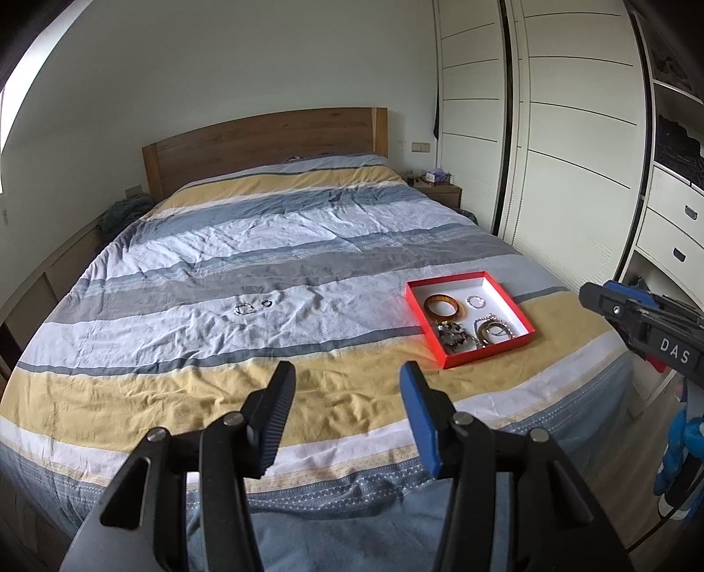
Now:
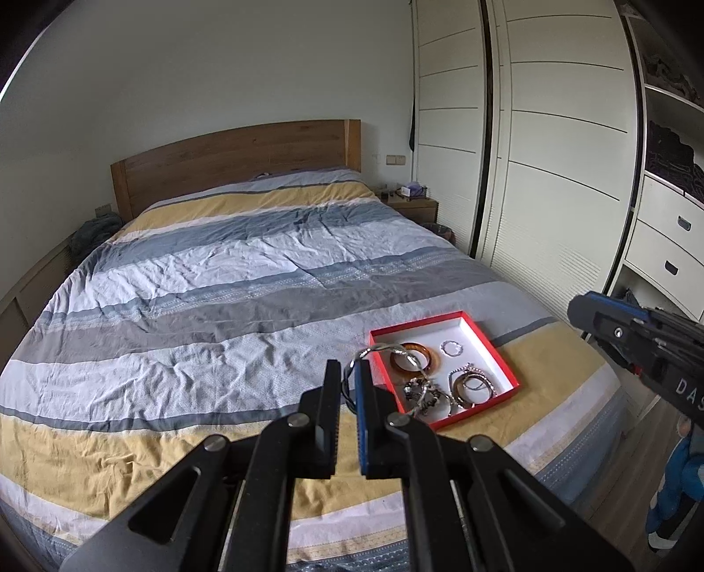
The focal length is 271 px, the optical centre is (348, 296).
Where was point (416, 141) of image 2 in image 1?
[440, 130]
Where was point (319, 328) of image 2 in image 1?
[360, 282]
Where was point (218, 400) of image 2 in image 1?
[270, 339]
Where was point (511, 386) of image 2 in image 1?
[527, 332]
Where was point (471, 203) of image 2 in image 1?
[492, 189]
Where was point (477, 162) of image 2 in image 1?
[498, 150]
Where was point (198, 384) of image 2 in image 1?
[251, 327]
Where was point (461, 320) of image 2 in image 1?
[483, 280]
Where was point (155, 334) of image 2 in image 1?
[204, 289]
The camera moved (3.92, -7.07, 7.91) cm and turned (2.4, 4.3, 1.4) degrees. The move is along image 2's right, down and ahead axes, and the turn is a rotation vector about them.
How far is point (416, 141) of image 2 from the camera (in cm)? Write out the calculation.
Same point in image 1: (440, 130)
Lens distortion: too large to triangulate
Depth by eye ≈ 188.5 cm
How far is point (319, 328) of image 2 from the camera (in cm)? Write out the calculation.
Same point in image 1: (360, 282)
Lens distortion: small
With the camera's turn undone = (360, 282) rotated by (-2.4, -4.3, -1.4) degrees = (339, 293)
Disparity in y = 293 − 328 = -35 px
Pixels from centre = 293 − 296 = -3 px
Depth = (focal length × move down − pixels from centre × move ahead) ÷ disparity = (271 × (-7.07) − (-3) × 7.91) ÷ (-35) = (-1915.97 − (-23.73)) ÷ (-35) = -1892.24 ÷ (-35) = 54.1 cm
